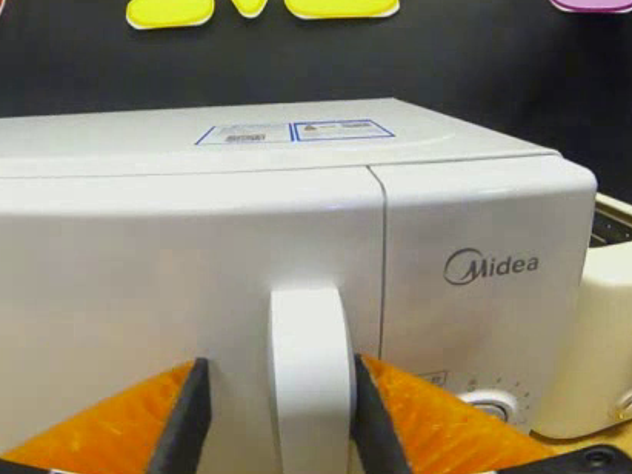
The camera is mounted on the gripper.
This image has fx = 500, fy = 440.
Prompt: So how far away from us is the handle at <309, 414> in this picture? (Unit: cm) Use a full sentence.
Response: The estimated depth of the handle at <309, 414> from the camera is 12.3 cm.

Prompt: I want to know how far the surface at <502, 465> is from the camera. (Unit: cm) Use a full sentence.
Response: In camera coordinates, the surface at <502, 465> has a depth of 9.2 cm.

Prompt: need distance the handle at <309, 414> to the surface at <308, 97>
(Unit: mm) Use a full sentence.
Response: The actual distance between the handle at <309, 414> and the surface at <308, 97> is close to 486 mm.

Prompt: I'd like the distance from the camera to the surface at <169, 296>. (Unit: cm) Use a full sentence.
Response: Seen from the camera, the surface at <169, 296> lies at a depth of 13.9 cm.

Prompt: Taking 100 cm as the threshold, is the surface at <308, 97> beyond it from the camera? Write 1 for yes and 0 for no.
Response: 0

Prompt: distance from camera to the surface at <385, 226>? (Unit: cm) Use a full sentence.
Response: From the lens, the surface at <385, 226> is about 13.4 cm away.

